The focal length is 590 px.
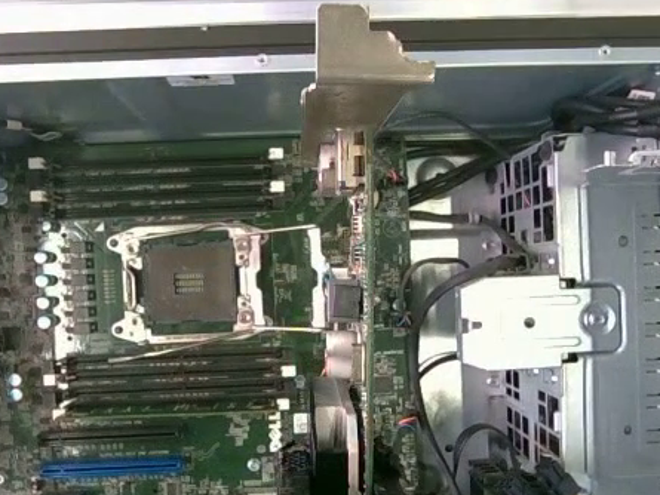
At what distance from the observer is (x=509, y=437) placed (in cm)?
38.4

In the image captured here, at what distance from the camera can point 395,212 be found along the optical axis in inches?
15.09

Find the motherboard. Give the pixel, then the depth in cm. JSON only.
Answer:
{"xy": [235, 436], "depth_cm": 36.9}

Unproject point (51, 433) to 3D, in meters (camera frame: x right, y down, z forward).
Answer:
(-0.179, 0.119, 0.360)

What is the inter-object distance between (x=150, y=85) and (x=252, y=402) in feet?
0.67

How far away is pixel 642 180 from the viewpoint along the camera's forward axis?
0.29m

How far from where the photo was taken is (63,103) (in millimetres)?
285

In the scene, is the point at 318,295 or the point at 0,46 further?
the point at 318,295

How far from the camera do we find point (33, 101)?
0.27m

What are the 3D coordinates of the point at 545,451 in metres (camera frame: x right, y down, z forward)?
(0.123, 0.117, 0.328)

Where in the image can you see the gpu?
(356, 227)

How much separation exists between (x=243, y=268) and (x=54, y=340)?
0.13 meters

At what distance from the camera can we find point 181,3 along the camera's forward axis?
400 millimetres

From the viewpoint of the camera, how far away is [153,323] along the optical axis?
1.210 feet

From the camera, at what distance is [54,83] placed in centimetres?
23.8

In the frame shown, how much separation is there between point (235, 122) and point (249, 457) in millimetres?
211

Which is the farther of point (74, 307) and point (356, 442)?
point (74, 307)

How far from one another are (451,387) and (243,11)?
0.29 meters

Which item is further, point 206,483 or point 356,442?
point 206,483
